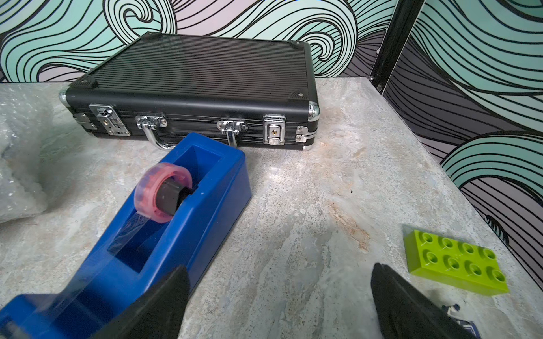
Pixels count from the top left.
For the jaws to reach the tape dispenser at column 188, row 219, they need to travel 2.3 in left, 0.1 in up and 1.5 in forward.
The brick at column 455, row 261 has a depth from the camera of 6.4 in.
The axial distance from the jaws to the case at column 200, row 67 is 9.4 in.
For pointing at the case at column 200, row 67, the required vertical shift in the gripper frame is up.
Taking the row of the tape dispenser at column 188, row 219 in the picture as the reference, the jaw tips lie below it.
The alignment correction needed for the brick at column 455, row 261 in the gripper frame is 6.1 in right and 2.1 in down.
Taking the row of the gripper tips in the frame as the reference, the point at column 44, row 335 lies below it.
